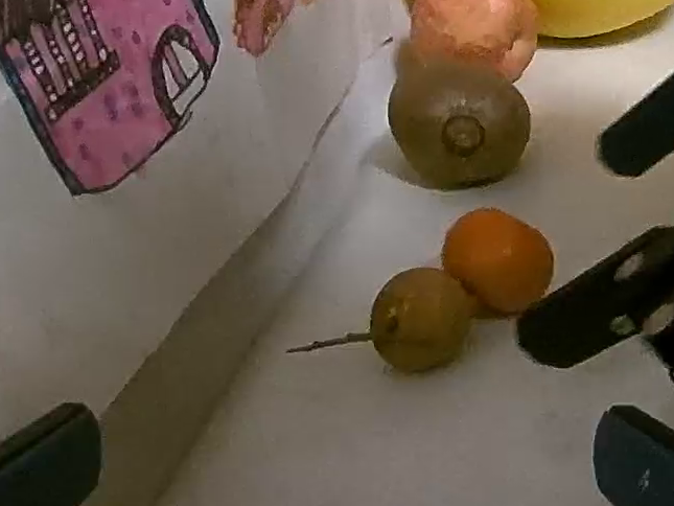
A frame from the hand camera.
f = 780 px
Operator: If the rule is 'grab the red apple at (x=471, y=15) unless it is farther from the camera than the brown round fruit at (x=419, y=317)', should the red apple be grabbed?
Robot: No.
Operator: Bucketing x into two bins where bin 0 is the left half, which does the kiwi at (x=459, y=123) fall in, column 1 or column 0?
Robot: Column 1.
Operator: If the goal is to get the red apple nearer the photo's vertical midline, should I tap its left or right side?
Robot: Right.
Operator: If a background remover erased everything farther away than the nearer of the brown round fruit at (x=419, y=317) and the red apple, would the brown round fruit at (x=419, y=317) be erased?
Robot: No.
